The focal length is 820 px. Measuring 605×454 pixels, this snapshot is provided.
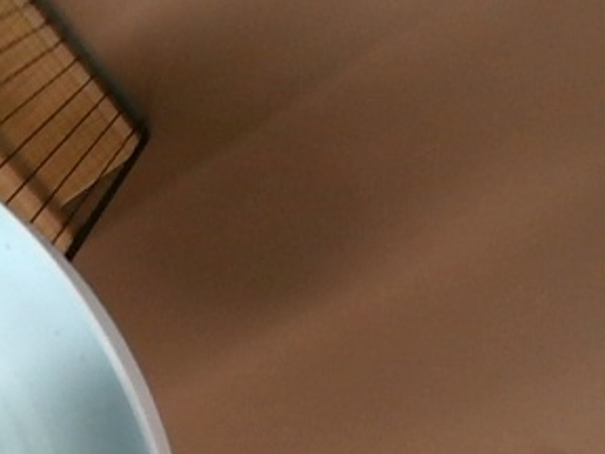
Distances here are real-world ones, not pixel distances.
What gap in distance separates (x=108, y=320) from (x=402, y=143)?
36.1 cm

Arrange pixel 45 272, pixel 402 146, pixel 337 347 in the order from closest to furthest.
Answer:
1. pixel 45 272
2. pixel 402 146
3. pixel 337 347

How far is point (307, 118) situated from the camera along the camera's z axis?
0.488 metres

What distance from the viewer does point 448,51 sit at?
18.42 inches

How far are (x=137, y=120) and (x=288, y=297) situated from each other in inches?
5.95

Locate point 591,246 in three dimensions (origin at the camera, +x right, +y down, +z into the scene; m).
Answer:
(0.176, 0.013, 0.514)

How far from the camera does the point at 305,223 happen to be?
1.695 ft

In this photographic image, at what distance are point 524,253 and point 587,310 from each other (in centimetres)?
6.0

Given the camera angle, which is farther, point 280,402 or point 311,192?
point 280,402

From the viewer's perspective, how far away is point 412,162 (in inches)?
19.55

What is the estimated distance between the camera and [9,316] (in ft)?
0.549

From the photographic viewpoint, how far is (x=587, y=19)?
1.503 ft

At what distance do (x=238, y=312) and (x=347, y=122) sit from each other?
0.488 feet

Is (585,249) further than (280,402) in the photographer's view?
No

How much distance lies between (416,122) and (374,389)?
19.3 centimetres

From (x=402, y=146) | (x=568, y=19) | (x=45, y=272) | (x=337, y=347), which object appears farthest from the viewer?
(x=337, y=347)

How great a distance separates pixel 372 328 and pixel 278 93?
0.171 meters

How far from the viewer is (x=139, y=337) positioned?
1.840 ft

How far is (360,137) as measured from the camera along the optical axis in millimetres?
492

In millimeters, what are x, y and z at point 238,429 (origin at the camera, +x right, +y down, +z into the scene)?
(-48, 150, 591)

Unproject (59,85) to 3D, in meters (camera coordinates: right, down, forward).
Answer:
(-0.131, -0.076, 0.436)

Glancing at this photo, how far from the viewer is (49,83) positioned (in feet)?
1.404

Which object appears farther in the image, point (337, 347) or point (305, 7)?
point (337, 347)
